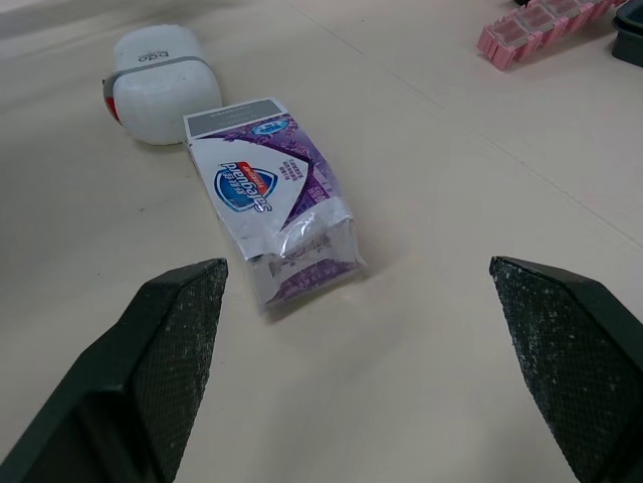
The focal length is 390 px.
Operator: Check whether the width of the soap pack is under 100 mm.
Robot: yes
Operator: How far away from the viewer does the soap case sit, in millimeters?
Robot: 236 mm
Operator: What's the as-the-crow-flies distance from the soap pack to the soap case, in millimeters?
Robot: 122 mm
